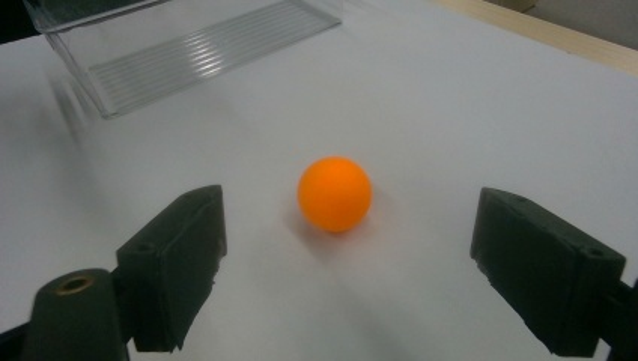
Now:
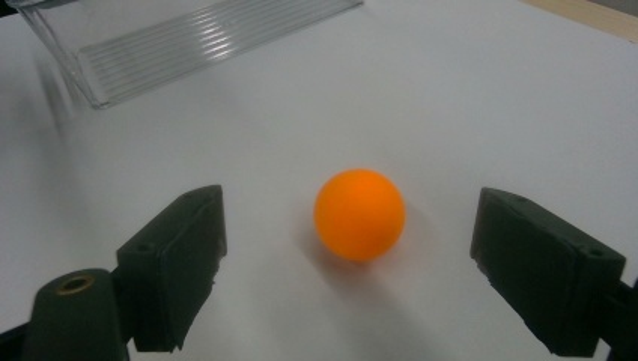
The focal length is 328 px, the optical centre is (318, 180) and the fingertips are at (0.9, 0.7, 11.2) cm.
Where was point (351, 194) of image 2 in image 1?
[328, 178]
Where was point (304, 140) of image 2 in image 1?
[290, 140]
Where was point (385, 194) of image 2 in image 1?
[357, 178]
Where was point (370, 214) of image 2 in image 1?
[344, 192]
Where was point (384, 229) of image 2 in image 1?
[356, 205]
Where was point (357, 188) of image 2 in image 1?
[333, 173]
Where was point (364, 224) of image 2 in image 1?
[339, 201]
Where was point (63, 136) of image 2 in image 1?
[78, 142]
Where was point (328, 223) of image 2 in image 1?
[310, 203]
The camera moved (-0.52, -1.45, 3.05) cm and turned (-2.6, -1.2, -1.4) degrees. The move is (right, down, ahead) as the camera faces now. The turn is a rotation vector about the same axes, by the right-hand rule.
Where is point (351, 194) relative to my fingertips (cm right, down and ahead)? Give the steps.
In image 1: (328, 178)
Lens distortion: small
Corrected for the turn = (328, 178) rotated by (2.6, 1.2, 1.4) degrees = (335, 163)
Parallax in y = 163 - 194 = -31 px
Pixels from centre = 163 - 180 = -17 px
Depth = (focal length * move down - pixels from centre * move ahead) / parallax = (328 * (-1.45) - (-17) * 3.05) / (-31) = (-475.6 - (-51.85)) / (-31) = -423.75 / (-31) = 13.7 cm
Right of the camera = (x - centre x) * depth / focal length = (351 - 318) * 13.7 / 328 = 1.4 cm
Down from the camera = (y - centre y) * depth / focal length = (194 - 180) * 13.7 / 328 = 0.6 cm
From the fingertips = (right, down, depth) - fingertips = (1.4, 0.6, 13.7) - (0.9, 0.7, 11.2) = (0.5, -0.1, 2.5) cm
Between the fingers? no
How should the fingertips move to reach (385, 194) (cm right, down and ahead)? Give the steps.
In image 1: (357, 178)
Lens distortion: small
Corrected for the turn = (357, 178) rotated by (2.6, 1.2, 1.4) degrees = (364, 164)
Parallax in y = 164 - 194 = -30 px
Pixels from centre = 164 - 180 = -16 px
Depth = (focal length * move down - pixels from centre * move ahead) / parallax = (328 * (-1.45) - (-16) * 3.05) / (-30) = (-475.6 - (-48.8)) / (-30) = -426.8 / (-30) = 14.2 cm
Right of the camera = (x - centre x) * depth / focal length = (385 - 318) * 14.2 / 328 = 2.9 cm
Down from the camera = (y - centre y) * depth / focal length = (194 - 180) * 14.2 / 328 = 0.6 cm
From the fingertips = (right, down, depth) - fingertips = (2.9, 0.6, 14.2) - (0.9, 0.7, 11.2) = (2.0, -0.1, 3.0) cm
Between the fingers? no
